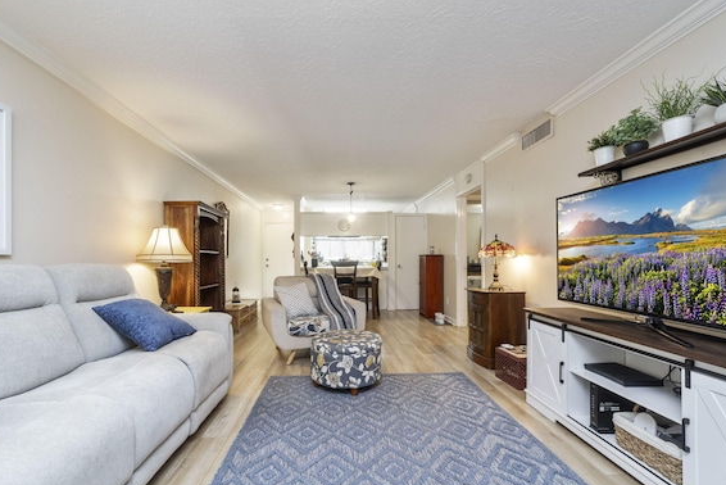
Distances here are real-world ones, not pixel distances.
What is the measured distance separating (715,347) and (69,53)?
3.75 m

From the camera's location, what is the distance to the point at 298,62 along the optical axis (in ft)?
7.56

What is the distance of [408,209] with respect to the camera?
8.87 meters

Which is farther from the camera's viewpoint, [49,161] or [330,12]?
[49,161]

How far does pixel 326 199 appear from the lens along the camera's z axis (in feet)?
25.1

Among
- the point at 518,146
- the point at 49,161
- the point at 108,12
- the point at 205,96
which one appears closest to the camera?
the point at 108,12

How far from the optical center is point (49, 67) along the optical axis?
2.20m

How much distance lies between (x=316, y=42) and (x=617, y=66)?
77.1 inches

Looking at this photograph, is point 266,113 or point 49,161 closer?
point 49,161

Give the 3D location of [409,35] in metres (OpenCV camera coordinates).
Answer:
(0.26, -1.18, 2.06)

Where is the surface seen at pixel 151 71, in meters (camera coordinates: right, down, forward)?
(-1.43, -1.15, 2.36)

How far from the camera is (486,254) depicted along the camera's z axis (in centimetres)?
381

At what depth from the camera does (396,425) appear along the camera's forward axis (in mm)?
2310

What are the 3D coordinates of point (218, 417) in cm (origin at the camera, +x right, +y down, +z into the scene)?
(-100, 122, 238)

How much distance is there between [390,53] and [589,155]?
1.68 m

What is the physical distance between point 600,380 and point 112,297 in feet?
10.4

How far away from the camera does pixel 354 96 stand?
2.83 m

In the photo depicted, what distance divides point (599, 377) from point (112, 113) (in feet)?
13.0

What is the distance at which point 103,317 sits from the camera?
2.15 m

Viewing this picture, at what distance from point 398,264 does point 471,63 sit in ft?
18.0

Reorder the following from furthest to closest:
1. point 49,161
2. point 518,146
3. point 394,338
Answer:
point 394,338
point 518,146
point 49,161

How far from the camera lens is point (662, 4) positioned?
186 centimetres

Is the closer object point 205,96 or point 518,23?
point 518,23
